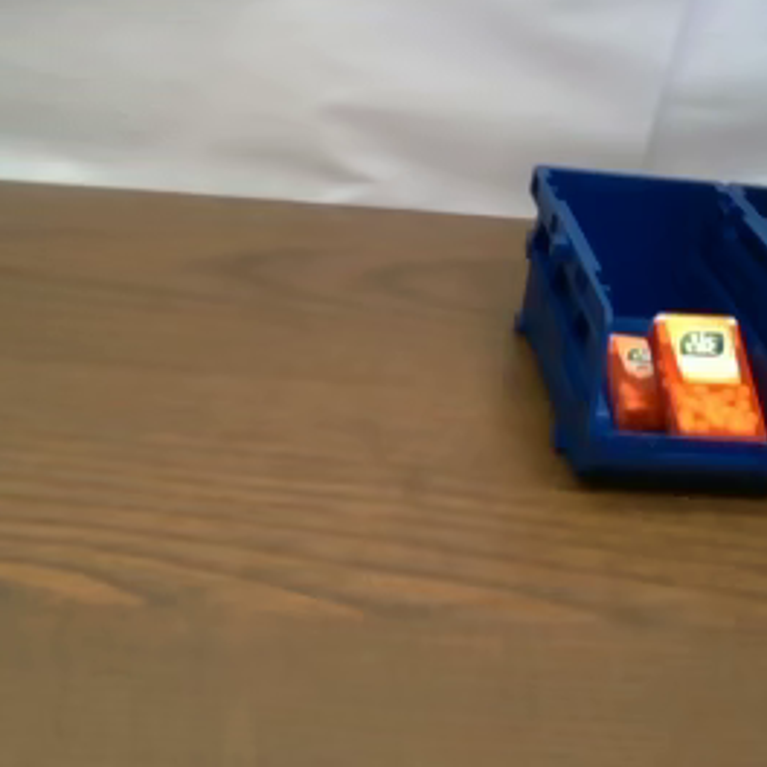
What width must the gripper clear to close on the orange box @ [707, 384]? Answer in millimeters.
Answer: 35 mm
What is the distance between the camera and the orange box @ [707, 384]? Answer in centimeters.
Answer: 38.5 cm
